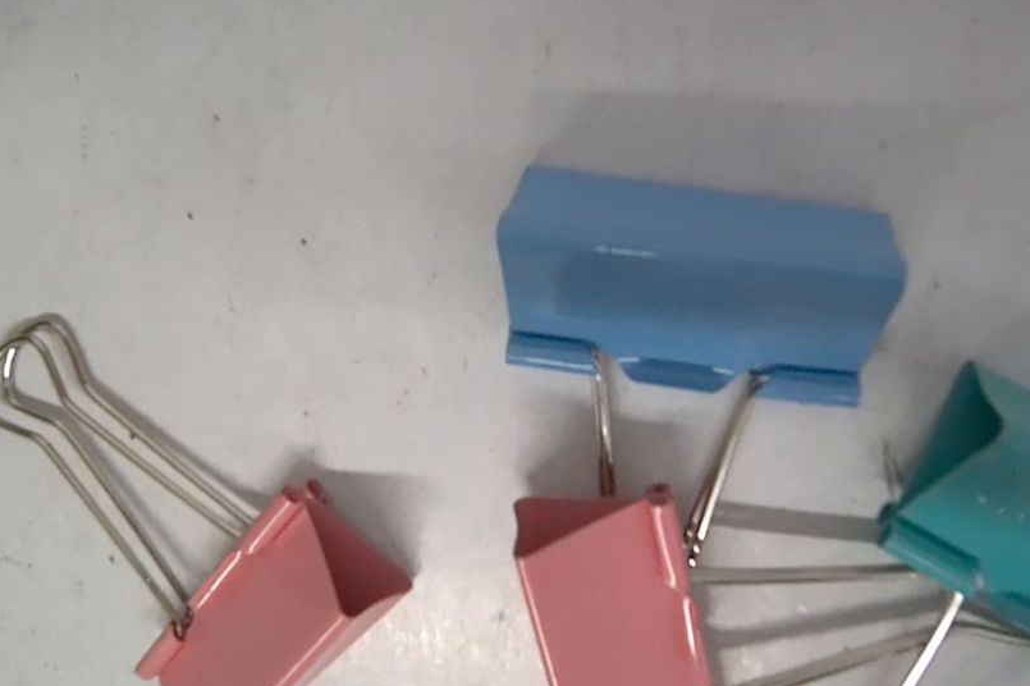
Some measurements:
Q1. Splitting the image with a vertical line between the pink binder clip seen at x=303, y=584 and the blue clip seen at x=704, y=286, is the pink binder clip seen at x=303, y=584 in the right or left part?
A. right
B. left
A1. B

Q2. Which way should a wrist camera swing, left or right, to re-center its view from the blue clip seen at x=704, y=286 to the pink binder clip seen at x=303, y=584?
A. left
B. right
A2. A

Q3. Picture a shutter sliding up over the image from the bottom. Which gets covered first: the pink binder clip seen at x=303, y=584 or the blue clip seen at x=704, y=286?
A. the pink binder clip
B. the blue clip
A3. A

